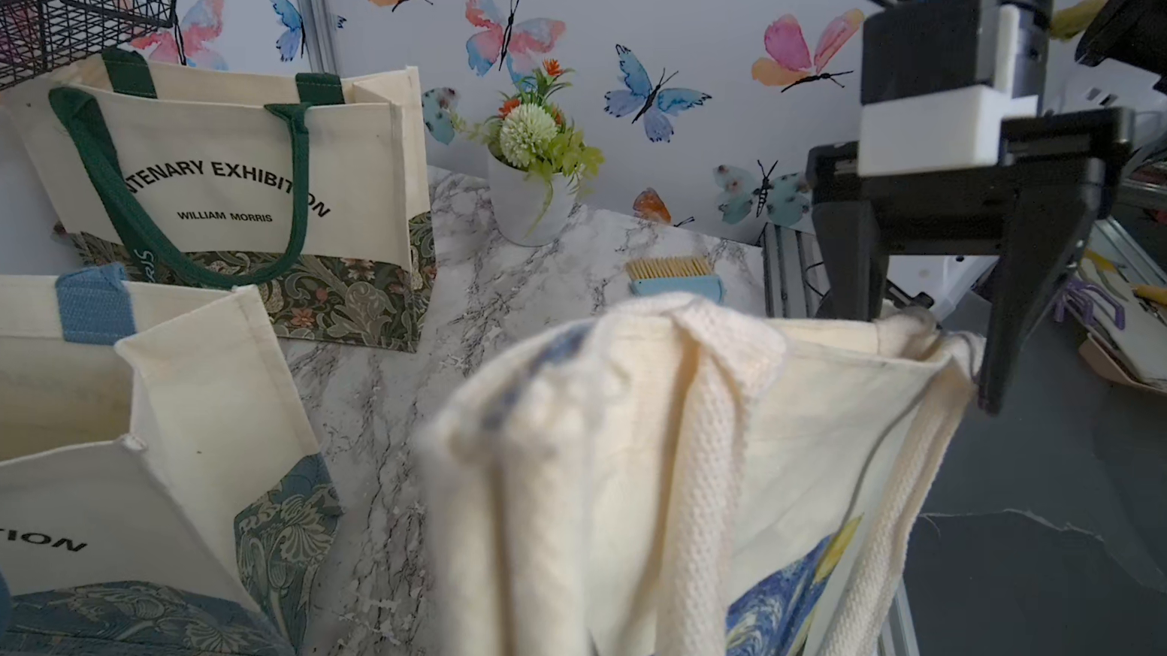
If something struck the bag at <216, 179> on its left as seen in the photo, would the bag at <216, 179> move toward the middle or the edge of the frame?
the middle

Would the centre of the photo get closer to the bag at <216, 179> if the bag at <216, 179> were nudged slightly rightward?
yes

